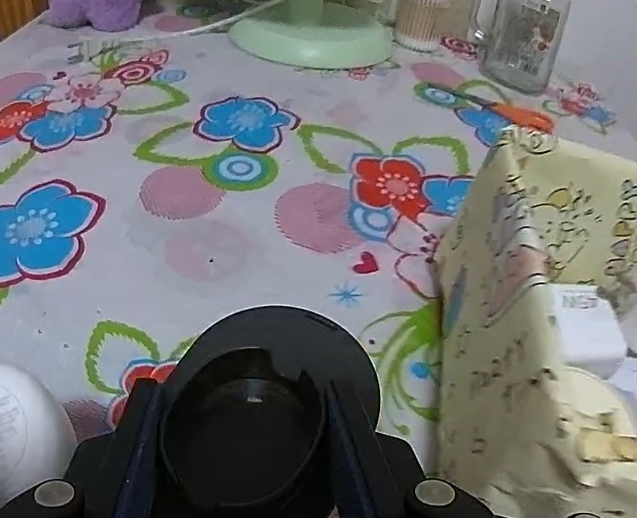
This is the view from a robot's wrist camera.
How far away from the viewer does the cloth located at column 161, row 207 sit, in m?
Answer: 0.300 m.
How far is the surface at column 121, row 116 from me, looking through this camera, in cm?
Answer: 37.6 cm.
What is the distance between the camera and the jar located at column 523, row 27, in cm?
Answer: 46.4 cm.
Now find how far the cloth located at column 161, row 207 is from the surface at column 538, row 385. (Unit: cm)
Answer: 23.9 cm.
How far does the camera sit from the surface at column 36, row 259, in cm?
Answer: 25.8 cm.
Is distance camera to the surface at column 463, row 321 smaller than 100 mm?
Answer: No.
